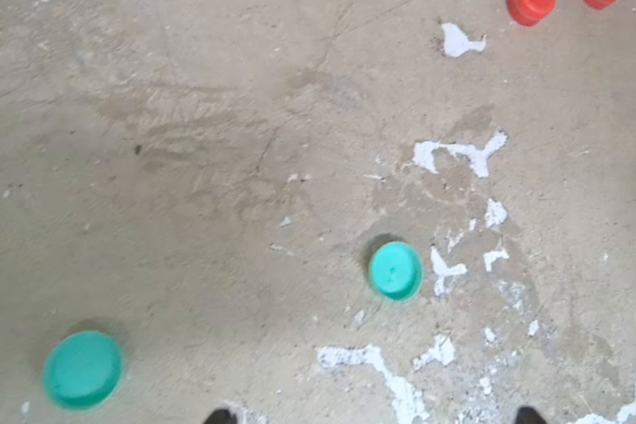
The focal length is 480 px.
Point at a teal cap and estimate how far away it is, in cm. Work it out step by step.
Location: (81, 373)
Opposite edges: (56, 346), (111, 394)
Size in the image = sqrt((111 - 56)**2 + (394 - 346)**2) = 73 px
True size ~ 2.6 cm
Distance = focal length * true size / size in the image = 480 * 2.6 / 73 = 17.1 cm
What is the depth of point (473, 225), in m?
0.257
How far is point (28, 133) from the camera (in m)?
0.198
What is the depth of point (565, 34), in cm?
31.9
